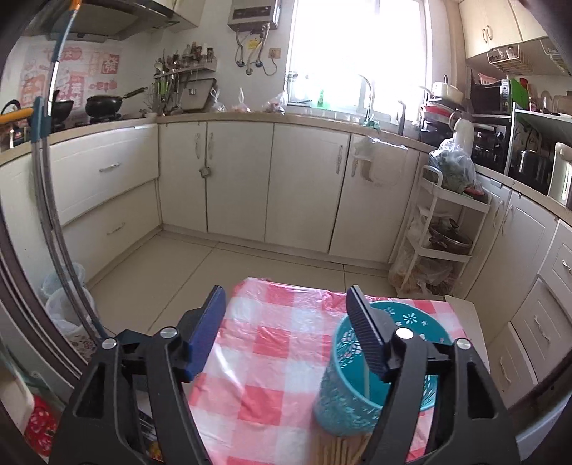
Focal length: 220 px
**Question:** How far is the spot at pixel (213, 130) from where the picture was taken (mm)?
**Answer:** 1025 mm

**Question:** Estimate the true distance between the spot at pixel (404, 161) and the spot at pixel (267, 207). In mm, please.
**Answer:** 731 mm

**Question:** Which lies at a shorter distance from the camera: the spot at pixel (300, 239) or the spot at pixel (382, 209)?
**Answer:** the spot at pixel (382, 209)

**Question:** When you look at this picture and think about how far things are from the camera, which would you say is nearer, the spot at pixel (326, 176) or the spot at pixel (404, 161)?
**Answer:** the spot at pixel (404, 161)

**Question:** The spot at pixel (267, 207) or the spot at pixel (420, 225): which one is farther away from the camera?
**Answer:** the spot at pixel (267, 207)

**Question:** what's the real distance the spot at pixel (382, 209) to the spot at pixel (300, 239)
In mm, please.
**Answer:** 475 mm

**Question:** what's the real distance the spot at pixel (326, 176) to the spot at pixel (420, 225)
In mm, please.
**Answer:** 515 mm

